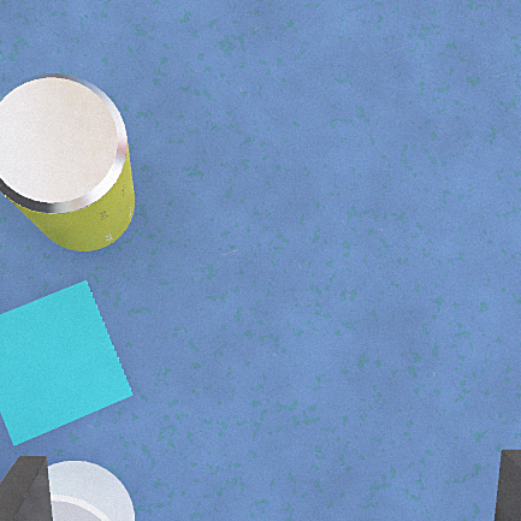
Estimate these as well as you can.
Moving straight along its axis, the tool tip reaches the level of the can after seven inches.
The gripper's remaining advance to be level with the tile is ten inches.
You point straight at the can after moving three inches left and two inches up.
